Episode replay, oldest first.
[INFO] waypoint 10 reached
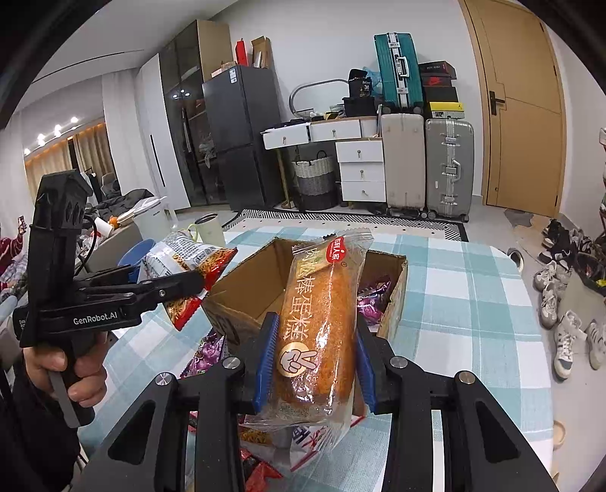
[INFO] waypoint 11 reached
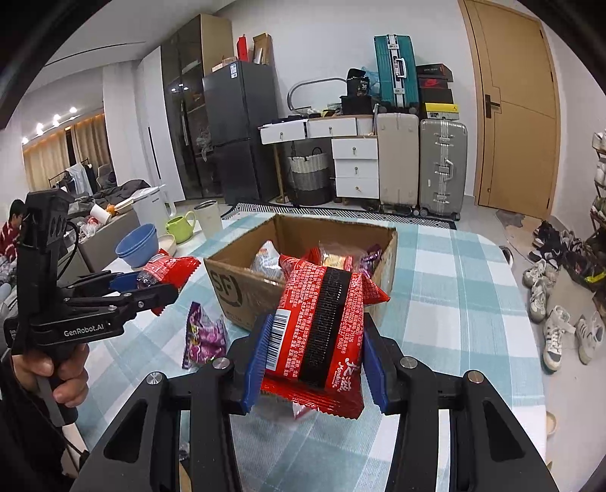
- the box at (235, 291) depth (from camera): 27 centimetres.
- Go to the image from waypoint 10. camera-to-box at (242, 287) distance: 31 centimetres.
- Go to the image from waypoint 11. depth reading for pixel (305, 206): 220 centimetres.
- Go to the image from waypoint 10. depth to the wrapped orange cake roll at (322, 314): 11 centimetres.
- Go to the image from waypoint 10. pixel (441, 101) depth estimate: 124 centimetres.
